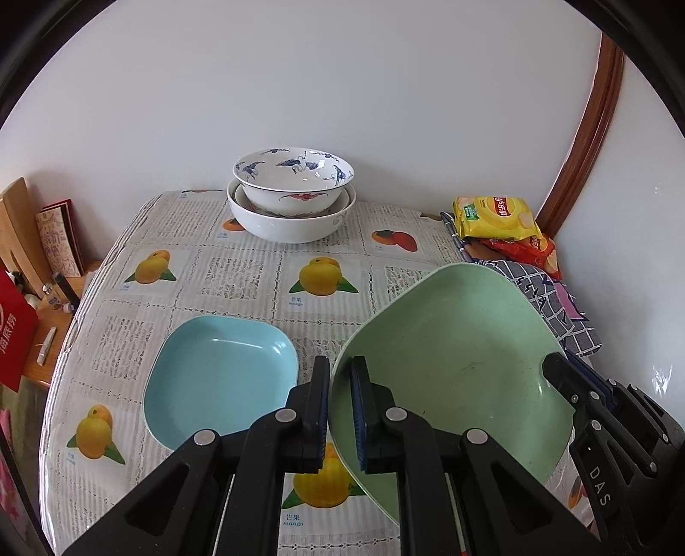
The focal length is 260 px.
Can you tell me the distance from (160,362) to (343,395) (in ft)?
0.669

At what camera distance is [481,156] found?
45.2 centimetres

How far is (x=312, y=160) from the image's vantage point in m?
0.414

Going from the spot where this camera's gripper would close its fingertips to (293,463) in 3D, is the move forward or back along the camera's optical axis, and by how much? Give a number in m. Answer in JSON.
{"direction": "back", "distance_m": 0.065}

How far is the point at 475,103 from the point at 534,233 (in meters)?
0.283

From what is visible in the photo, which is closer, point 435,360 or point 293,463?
point 293,463

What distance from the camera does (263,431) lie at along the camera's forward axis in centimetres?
6.9

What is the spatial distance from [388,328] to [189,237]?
0.360 m

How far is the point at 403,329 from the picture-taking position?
0.460 feet

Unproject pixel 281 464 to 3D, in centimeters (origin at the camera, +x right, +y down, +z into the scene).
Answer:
(-1.6, 4.8, 6.4)

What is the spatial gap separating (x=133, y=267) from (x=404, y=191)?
51.9cm

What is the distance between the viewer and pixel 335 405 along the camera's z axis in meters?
0.110

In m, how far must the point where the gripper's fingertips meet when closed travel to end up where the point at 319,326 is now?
0.171

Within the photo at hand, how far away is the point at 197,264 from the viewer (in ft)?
1.066

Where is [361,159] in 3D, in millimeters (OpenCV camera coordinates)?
(44, -265, 454)

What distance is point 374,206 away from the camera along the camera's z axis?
508mm

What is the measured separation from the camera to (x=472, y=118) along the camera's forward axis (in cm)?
38.8

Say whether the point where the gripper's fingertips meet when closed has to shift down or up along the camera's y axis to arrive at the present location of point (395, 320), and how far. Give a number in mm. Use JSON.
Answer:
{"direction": "up", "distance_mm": 23}

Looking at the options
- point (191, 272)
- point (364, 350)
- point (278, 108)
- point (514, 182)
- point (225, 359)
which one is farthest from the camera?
point (514, 182)

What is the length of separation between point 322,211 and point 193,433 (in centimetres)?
32.1

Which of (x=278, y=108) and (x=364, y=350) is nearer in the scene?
(x=364, y=350)

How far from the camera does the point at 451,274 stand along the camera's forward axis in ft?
0.482

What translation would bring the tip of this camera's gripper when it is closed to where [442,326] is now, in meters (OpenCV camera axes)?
(0.063, -0.018, 0.019)

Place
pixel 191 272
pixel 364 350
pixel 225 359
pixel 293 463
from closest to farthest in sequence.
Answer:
1. pixel 293 463
2. pixel 364 350
3. pixel 225 359
4. pixel 191 272

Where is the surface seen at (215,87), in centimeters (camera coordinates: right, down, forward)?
(-21.3, -36.7, 31.0)

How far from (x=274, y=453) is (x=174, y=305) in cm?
28.5

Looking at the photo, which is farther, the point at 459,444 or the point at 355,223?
the point at 355,223
